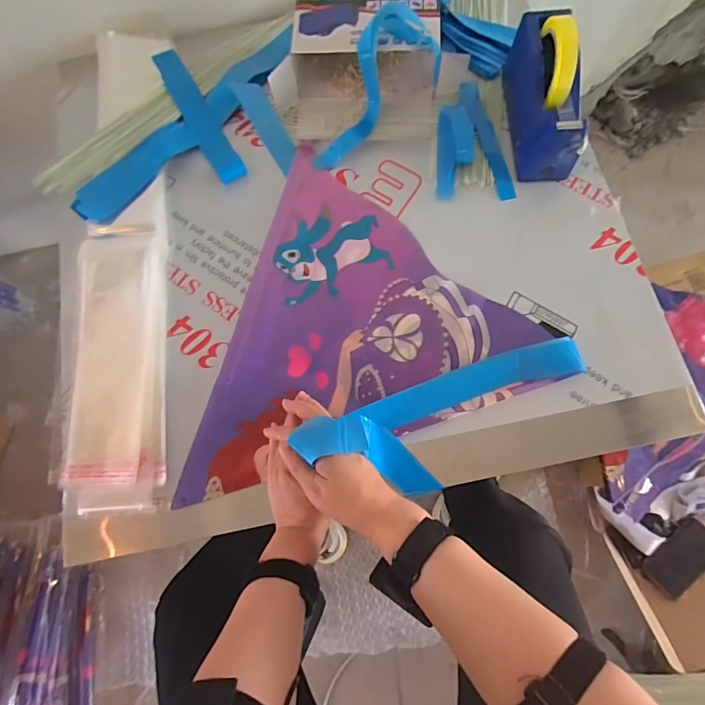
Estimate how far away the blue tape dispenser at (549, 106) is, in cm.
57.4
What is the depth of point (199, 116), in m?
0.654
